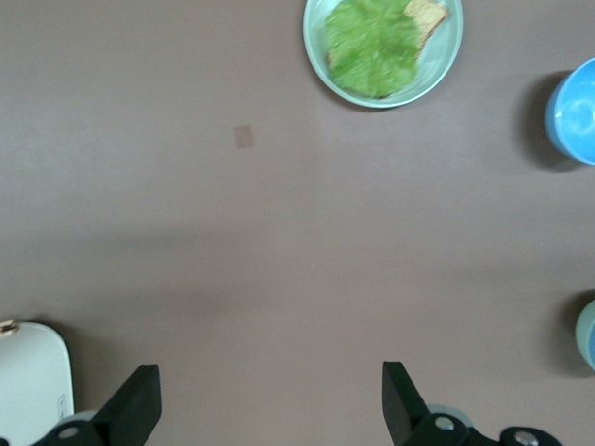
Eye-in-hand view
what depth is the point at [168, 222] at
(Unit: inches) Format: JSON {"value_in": 20.5}
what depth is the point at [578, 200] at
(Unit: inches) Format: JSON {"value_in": 20.6}
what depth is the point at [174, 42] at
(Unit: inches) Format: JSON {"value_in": 19.3}
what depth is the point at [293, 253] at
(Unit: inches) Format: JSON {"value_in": 20.8}
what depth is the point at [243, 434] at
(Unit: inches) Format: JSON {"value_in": 22.3}
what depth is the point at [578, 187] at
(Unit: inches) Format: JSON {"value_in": 20.5}
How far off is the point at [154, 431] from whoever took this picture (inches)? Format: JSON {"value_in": 22.2}
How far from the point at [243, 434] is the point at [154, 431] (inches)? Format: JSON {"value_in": 5.3}
